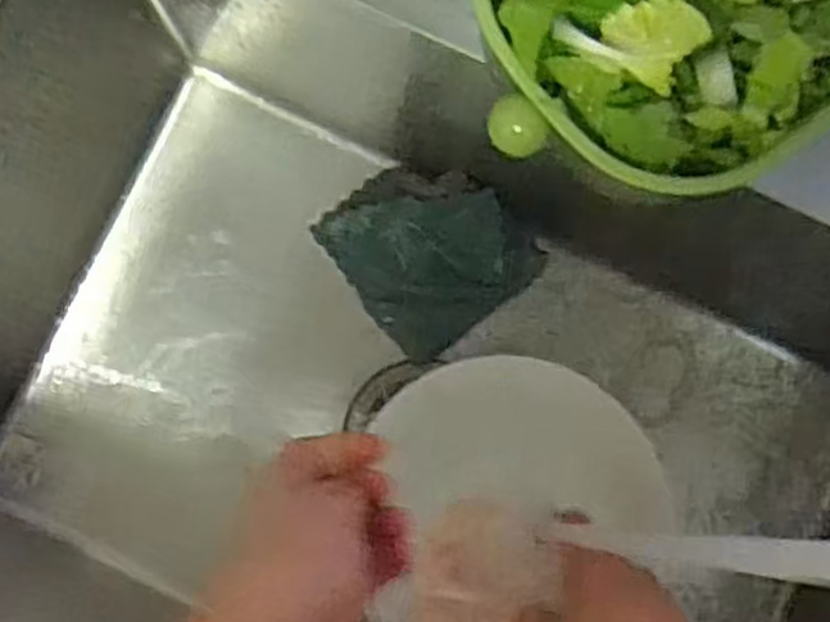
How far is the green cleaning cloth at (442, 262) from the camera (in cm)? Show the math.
Edge pixels: (368, 179), (480, 322)
True size ≈ 12.3 cm
Size in the image = sqrt((480 - 368)^2 + (322 - 179)^2) = 182 px
Focal length ≈ 890 px
Distance = focal length * true size / size in the image = 890 * 12.3 / 182 = 60.1 cm
